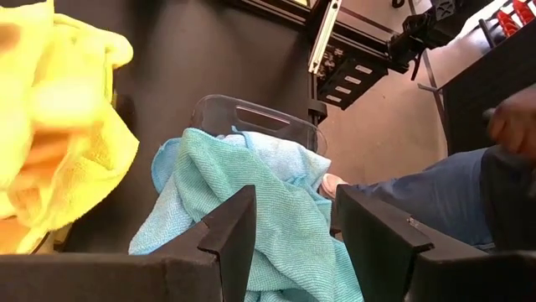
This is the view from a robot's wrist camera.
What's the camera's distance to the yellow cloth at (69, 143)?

Seen from the camera, the yellow cloth lies at a depth of 19.1 cm.

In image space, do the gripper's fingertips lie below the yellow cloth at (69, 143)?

Yes.

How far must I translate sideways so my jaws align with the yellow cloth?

The horizontal offset in the image from the tool tip to the yellow cloth is 15.3 cm to the left.

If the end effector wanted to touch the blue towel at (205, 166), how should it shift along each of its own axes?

The hand-frame displacement from the fingertips to the blue towel at (205, 166) is 6.6 cm to the left, 3.4 cm down and 11.8 cm forward.

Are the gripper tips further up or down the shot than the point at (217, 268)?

The gripper tips are further up in the shot.

